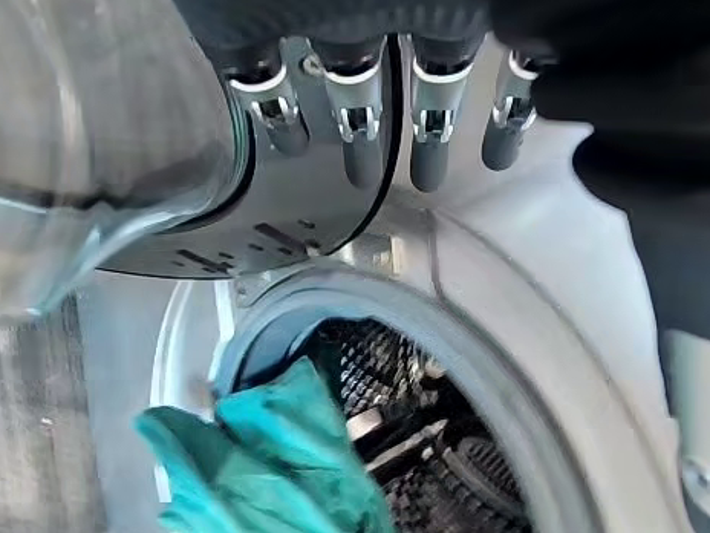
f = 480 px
How far away does point (25, 489) sit from the point where this was shot (cm)? Round it. Return JSON.
=> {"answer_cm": 52}
Point (221, 530) is how far from the camera (cm)? Round it. Return JSON.
=> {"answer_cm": 34}
What distance separates point (461, 518) from the camera (cm)? Round it. Return JSON.
=> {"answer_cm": 61}
How far is point (207, 489) away from point (540, 293) (cm)? Round it. Return JSON.
=> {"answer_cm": 27}
Point (158, 183) vs point (207, 489): is the first one nearer the camera? Return JSON.
=> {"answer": true}
Camera-to-point (508, 330) range (cm)? Round it. Return JSON.
=> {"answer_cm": 23}
